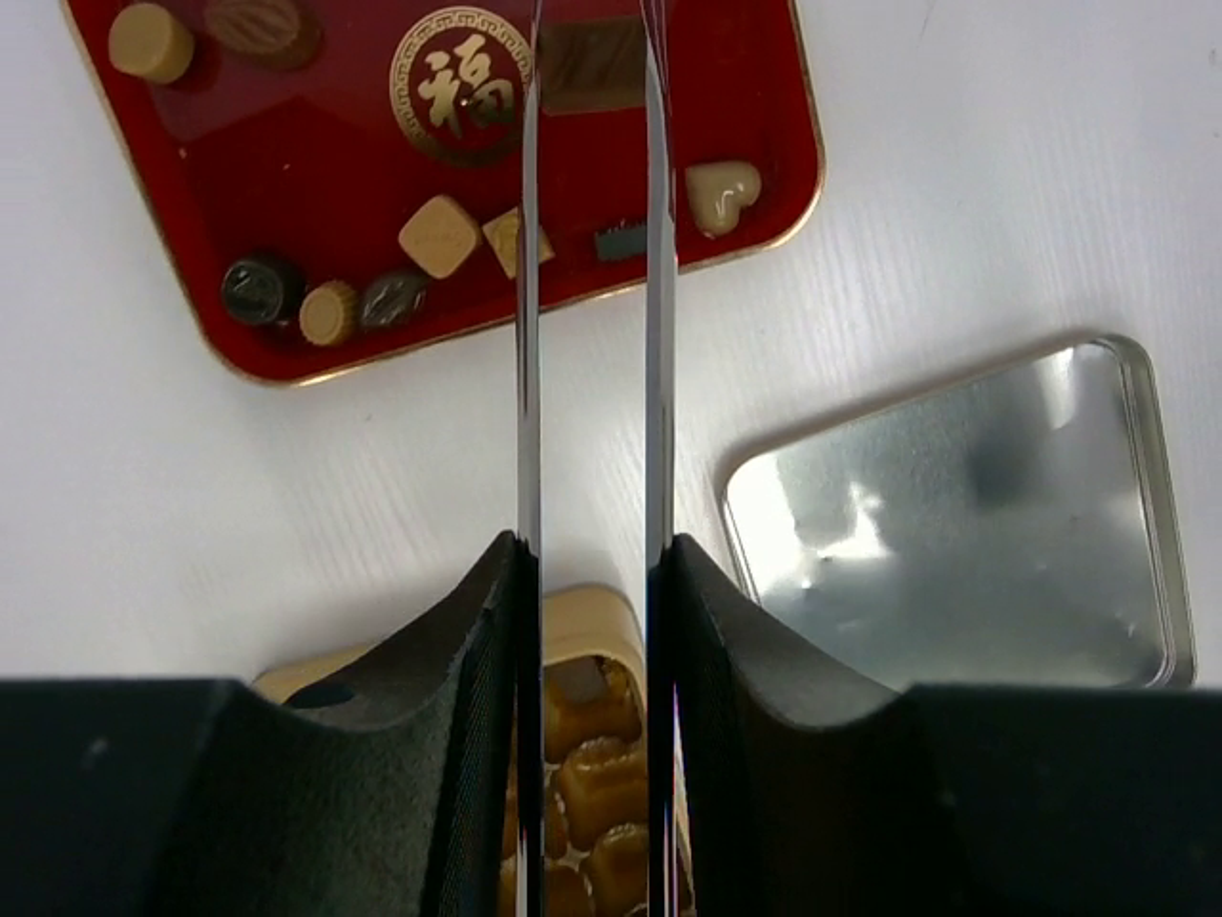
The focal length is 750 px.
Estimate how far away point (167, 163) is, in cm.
27.4
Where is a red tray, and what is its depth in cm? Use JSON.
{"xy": [294, 163], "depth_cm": 28.2}
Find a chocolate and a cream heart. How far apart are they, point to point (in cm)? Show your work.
Chocolate: at (264, 285), depth ≈ 27.8 cm
Cream heart: at (722, 190), depth ≈ 27.9 cm
Gap across the image ≈ 17.5 cm
Depth gap = 27.9 - 27.8 = 0.1 cm
Distance = sqrt(gap across the image^2 + depth gap^2) = sqrt(17.5^2 + 0.1^2) = 17.5 cm
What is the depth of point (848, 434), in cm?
31.7
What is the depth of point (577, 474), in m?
0.318
